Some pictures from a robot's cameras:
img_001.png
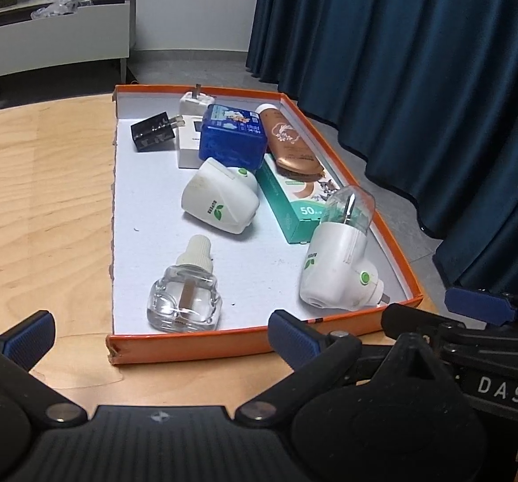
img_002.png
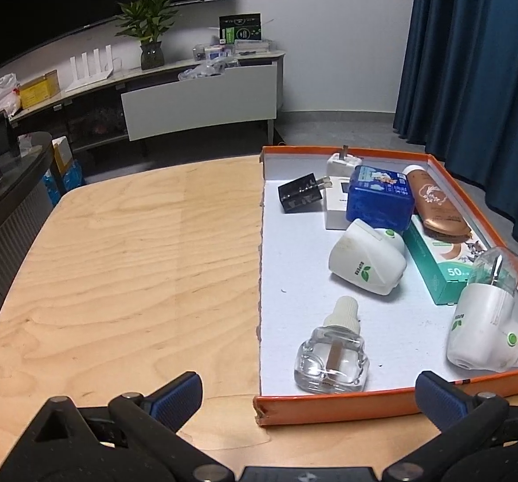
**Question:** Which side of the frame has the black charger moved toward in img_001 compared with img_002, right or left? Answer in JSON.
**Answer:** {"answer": "left"}

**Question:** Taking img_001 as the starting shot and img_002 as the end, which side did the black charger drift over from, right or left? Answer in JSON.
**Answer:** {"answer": "left"}

